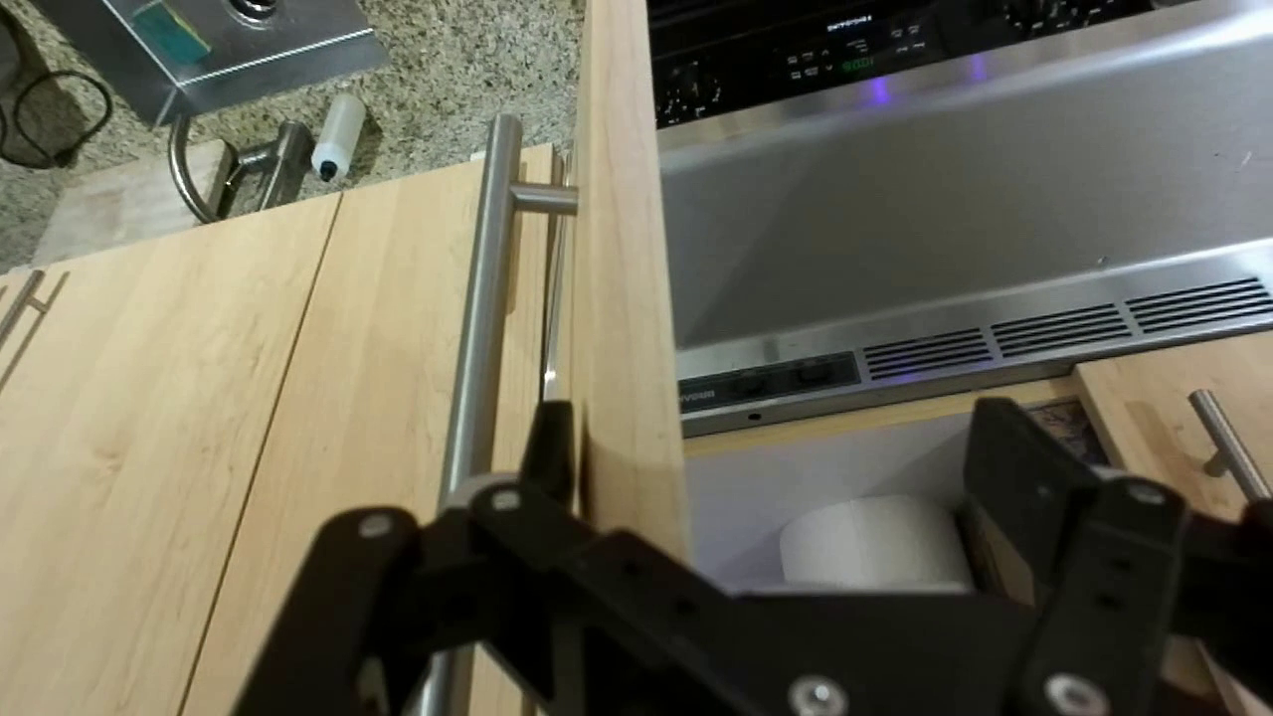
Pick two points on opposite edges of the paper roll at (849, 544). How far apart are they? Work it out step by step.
Real size ≈ 14.9 cm
Edge pixels: (780, 544), (961, 544)
Apparent size = 961 - 780 = 181 px
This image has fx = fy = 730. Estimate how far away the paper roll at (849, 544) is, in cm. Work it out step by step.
Depth = focal length · real size / apparent size = 730 · 14.9 / 181 = 60.1 cm
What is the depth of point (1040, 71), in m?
0.45
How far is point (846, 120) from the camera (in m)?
0.47
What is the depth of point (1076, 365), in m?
0.49
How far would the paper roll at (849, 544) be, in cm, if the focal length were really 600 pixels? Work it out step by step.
Depth = focal length · real size / apparent size = 600 · 14.9 / 181 = 49.4 cm
